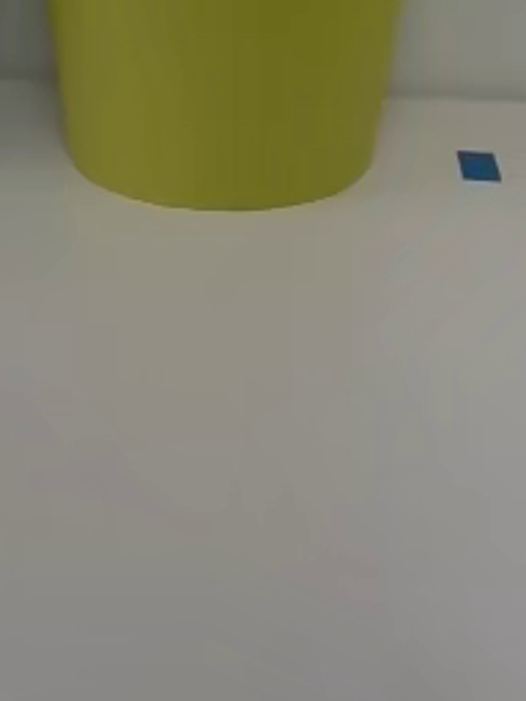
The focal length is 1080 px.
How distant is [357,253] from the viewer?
464mm

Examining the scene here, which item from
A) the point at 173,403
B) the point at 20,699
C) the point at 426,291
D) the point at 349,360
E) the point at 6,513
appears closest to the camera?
the point at 20,699

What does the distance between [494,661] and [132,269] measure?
221 mm

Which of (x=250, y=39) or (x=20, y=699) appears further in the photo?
(x=250, y=39)

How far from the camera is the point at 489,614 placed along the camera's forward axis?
0.969 ft

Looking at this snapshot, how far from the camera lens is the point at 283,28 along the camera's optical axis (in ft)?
1.46

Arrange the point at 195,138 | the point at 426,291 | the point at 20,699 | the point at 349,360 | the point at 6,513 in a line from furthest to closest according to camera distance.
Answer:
the point at 195,138 → the point at 426,291 → the point at 349,360 → the point at 6,513 → the point at 20,699

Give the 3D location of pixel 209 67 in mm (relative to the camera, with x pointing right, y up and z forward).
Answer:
(-23, 121, 449)

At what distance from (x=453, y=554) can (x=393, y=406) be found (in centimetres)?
6.9

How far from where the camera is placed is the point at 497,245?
47.5 centimetres

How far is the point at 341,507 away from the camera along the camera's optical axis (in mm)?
326

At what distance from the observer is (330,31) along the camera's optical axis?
454mm

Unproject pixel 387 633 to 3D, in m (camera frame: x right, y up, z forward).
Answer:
(0.031, -0.070, 0.287)

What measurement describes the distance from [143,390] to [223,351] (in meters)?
0.04

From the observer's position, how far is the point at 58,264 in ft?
1.44

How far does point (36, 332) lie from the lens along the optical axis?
396mm

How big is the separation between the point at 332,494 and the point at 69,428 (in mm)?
86

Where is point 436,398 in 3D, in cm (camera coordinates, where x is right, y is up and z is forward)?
(5.8, -1.5, 37.6)

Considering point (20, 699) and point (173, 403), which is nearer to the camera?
point (20, 699)

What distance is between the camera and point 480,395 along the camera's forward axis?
0.38 meters

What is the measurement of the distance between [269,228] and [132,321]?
0.331ft

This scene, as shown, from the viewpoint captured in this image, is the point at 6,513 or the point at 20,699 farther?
the point at 6,513

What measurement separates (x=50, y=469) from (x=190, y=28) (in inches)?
8.08
